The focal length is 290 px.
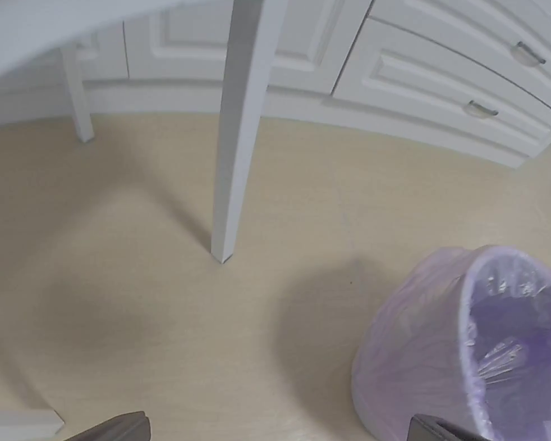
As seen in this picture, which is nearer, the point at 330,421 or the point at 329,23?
the point at 330,421

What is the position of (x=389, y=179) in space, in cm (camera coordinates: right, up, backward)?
(25.3, 9.7, -63.3)

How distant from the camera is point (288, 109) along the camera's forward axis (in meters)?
0.643

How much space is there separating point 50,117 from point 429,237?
33.02 inches

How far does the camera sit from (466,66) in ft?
1.784

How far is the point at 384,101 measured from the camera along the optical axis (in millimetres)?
628

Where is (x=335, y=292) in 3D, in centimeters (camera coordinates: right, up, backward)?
(9.6, -11.2, -44.4)

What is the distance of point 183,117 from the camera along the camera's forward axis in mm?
595

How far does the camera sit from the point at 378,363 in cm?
25.8

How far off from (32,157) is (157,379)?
0.479m

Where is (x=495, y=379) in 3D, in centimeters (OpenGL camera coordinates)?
(27.2, -18.1, -26.5)

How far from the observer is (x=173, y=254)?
0.419 metres

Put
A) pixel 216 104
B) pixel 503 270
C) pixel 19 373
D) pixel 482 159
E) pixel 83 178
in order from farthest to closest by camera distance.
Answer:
pixel 482 159
pixel 216 104
pixel 83 178
pixel 19 373
pixel 503 270

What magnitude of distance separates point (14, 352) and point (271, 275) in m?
0.390

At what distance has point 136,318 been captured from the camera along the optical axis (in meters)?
0.354

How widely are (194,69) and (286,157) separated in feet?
0.797

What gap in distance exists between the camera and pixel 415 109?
64.9 cm

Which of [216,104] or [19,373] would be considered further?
[216,104]

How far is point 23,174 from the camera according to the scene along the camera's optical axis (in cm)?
44.0

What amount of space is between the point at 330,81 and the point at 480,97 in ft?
1.262

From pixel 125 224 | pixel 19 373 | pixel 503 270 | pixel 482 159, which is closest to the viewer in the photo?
pixel 503 270

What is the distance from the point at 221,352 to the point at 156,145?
0.399 meters

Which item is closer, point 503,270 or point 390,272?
point 503,270
